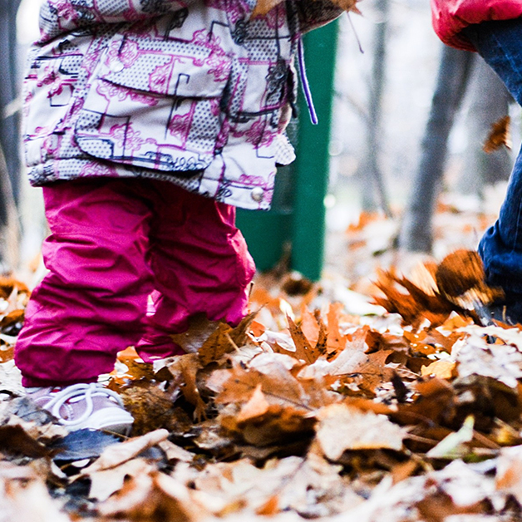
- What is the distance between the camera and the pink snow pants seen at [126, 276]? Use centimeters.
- From where the picture was taken, the pink snow pants seen at [126, 276] is about 142.7cm away.
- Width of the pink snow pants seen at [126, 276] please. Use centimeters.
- The true width of the pink snow pants seen at [126, 276] is 30.9cm.
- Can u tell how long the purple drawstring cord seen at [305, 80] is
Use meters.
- The maximum extent of the purple drawstring cord seen at [305, 80] is roughly 0.116m.
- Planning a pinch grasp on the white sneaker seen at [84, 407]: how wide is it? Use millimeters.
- The white sneaker seen at [84, 407] is roughly 56mm across.
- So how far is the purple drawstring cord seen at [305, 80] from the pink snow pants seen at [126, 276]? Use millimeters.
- From the purple drawstring cord seen at [305, 80] to the pink snow pants seen at [126, 276] it is 358mm.
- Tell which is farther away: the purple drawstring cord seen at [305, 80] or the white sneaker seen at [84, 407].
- Of the two, the purple drawstring cord seen at [305, 80] and the white sneaker seen at [84, 407], the farther is the purple drawstring cord.
